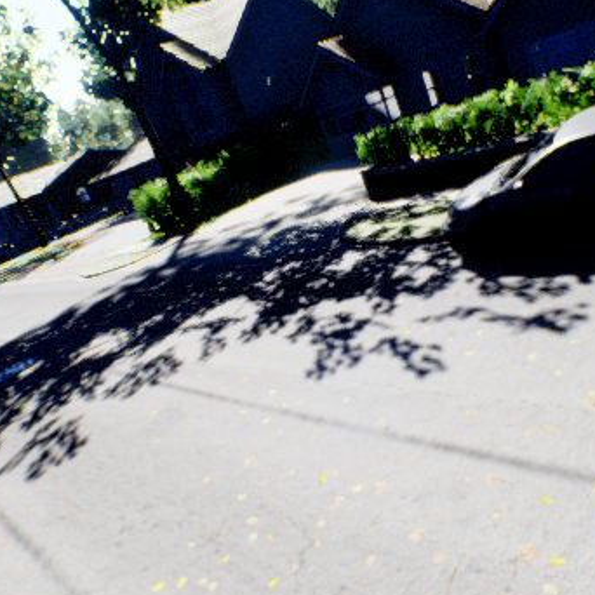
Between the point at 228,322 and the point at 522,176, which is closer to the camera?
the point at 522,176

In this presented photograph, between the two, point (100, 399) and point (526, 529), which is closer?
point (526, 529)

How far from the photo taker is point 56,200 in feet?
187

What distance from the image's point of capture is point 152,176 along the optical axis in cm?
4265

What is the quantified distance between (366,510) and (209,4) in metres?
38.4

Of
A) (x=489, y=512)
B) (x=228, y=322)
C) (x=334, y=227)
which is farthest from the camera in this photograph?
(x=334, y=227)

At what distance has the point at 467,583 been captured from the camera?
3.72 meters

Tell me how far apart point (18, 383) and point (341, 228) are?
8068 mm

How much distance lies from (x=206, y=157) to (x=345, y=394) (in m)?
32.6

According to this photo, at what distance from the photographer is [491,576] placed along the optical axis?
145 inches

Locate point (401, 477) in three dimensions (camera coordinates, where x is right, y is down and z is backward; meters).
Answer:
(0.93, 1.57, -4.91)

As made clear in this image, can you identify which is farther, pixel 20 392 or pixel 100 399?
pixel 20 392

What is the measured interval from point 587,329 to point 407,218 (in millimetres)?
6840

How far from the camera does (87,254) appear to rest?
31.4 m

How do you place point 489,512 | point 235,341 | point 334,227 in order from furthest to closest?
point 334,227 → point 235,341 → point 489,512

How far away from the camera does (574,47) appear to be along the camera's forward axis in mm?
17884

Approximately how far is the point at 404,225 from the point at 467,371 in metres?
6.33

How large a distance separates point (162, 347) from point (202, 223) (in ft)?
47.3

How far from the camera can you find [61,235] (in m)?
52.1

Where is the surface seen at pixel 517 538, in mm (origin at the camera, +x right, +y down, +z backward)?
(1548, 1670, -3854)

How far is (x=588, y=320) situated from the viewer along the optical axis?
232 inches

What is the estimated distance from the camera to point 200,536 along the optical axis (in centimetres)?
535

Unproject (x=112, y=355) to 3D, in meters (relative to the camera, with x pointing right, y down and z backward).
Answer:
(-3.75, 1.16, -11.86)
